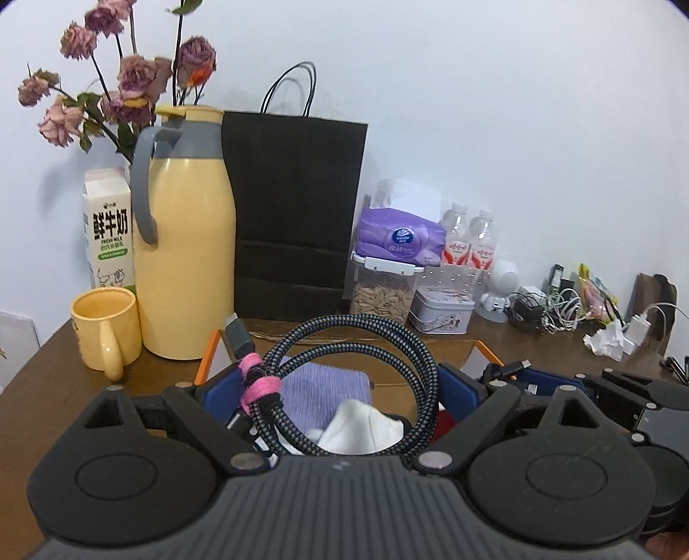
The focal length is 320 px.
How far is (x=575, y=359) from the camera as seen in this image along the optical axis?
0.52 metres

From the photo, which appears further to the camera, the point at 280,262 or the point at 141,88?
the point at 280,262

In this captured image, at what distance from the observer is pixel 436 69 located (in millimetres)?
503

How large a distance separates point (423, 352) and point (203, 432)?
0.357 ft

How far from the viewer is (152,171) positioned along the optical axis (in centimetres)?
30.6

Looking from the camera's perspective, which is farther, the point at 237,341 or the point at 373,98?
the point at 373,98

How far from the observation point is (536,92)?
531 mm

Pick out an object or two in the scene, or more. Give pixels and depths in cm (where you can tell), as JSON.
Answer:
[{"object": "pink tie", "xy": [259, 384]}, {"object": "open cardboard box", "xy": [482, 350], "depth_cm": 38.3}, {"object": "black paper bag", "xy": [296, 215], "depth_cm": 47.8}, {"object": "braided cable", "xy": [430, 377]}, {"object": "yellow mug", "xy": [106, 327], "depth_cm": 28.9}, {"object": "lilac cloth", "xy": [327, 387], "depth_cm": 28.7}]

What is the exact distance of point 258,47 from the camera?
1.477 feet

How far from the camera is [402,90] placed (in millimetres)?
516

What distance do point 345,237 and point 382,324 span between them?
0.34 m

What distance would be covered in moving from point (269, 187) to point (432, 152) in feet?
1.07

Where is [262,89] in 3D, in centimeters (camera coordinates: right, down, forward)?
(-14.3, -35.6, 48.6)

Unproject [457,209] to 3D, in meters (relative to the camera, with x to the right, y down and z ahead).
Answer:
(0.226, -0.156, 0.594)

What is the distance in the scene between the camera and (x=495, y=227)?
25.41 inches

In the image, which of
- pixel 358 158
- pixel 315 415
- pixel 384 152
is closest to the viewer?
pixel 315 415

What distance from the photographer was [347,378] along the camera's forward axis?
0.30m

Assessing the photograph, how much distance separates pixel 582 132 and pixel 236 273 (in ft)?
2.84
